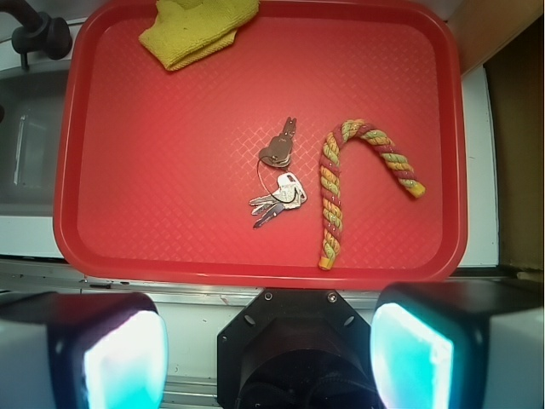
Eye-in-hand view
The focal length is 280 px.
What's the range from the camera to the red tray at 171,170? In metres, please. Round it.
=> It's roughly 0.29 metres from the lens.
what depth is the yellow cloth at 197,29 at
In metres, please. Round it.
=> Looks like 0.28 metres.
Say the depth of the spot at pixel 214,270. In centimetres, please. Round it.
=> Estimated at 28 centimetres.
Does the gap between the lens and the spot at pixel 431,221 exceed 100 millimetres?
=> Yes
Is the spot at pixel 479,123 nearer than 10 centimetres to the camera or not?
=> No
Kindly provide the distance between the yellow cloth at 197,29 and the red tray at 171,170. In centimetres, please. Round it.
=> ~15 centimetres
